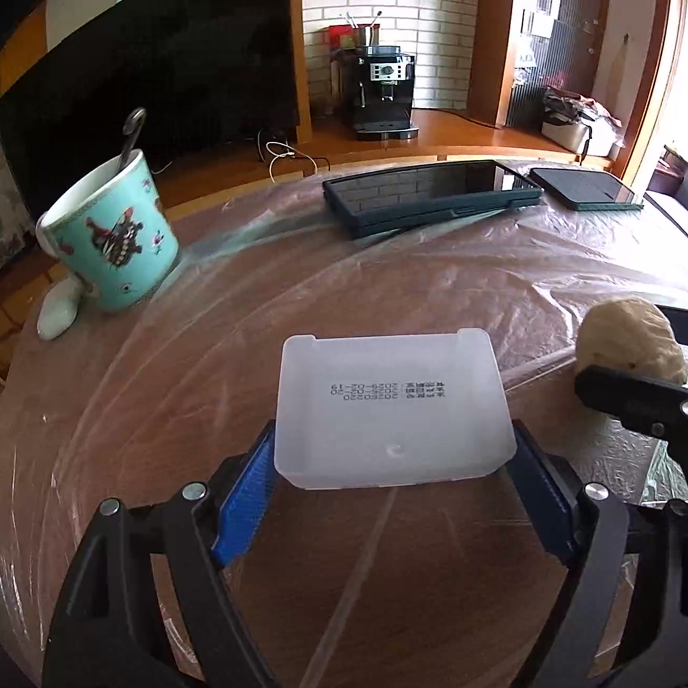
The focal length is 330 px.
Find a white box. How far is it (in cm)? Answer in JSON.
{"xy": [374, 411], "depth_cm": 10.7}
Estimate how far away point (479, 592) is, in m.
0.090
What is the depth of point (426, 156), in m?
0.990
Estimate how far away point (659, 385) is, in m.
0.082
